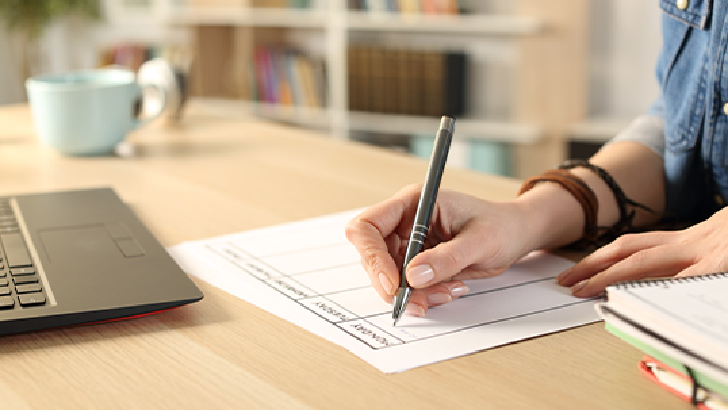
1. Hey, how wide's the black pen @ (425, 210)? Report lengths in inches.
approx. 0.4 inches
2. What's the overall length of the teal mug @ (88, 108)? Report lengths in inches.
approx. 5.2 inches
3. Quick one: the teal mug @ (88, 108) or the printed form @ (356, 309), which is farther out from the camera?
the teal mug
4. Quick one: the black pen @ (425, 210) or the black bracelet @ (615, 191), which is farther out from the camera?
the black bracelet
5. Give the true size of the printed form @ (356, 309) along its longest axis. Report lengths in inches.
approx. 10.7 inches
